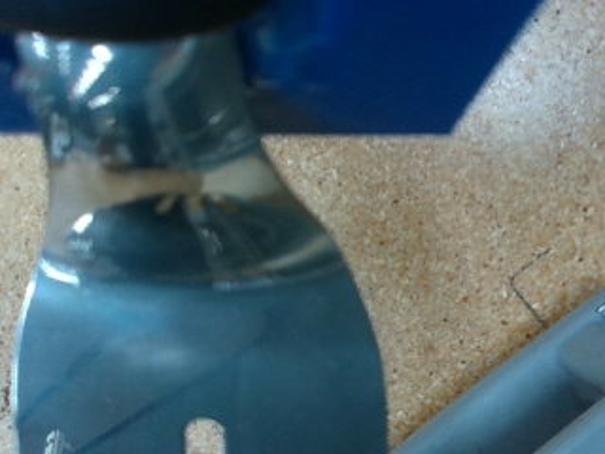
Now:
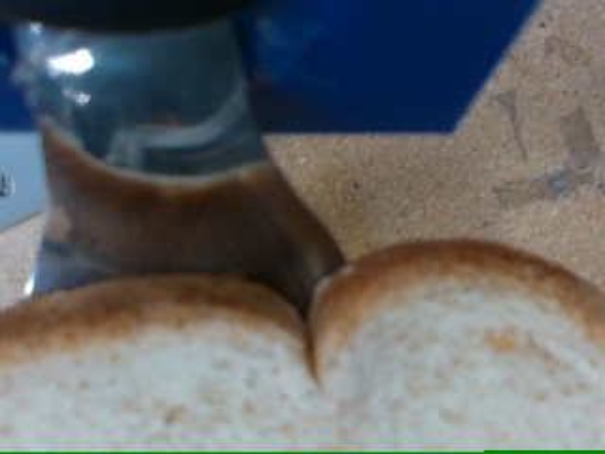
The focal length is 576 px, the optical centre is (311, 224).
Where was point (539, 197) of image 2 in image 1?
out of view
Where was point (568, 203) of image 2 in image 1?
out of view
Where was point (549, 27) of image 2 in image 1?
out of view
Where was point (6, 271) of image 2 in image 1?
out of view
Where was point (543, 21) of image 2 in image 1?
out of view
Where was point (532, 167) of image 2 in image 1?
out of view
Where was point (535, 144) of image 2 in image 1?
out of view
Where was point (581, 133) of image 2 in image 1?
out of view
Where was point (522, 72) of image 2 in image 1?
out of view
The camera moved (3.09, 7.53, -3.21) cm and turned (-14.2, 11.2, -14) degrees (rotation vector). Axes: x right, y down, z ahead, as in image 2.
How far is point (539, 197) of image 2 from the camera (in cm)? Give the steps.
Same point in image 1: out of view, so can't triangulate
Depth: about 23.4 cm
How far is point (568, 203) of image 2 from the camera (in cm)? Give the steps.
Same point in image 1: out of view, so can't triangulate
Depth: about 23.5 cm
